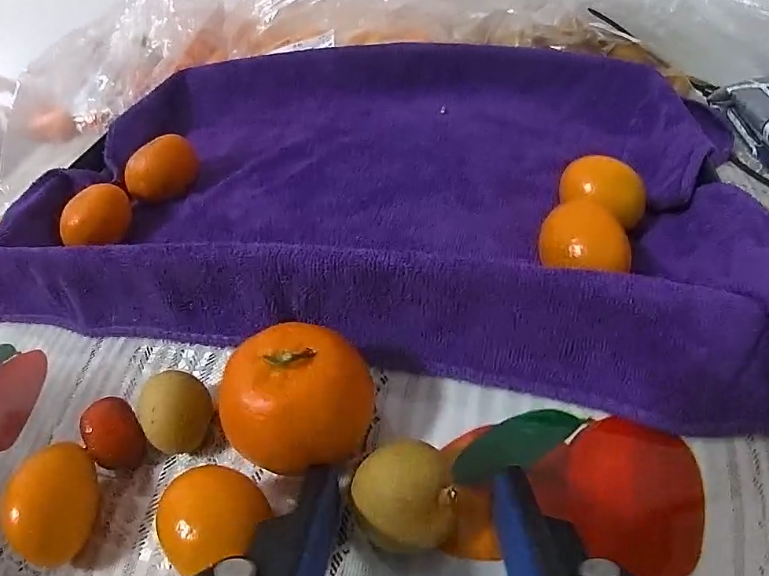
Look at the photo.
**Suppose the picture is spun 180°: on which side of the red fruit at (112,432) does the small yellow-green fruit at (403,505) land, right or left?**
left

**To slide the red fruit at (112,432) toward the centre of the photo, which side of it should I push, right or left?**
left

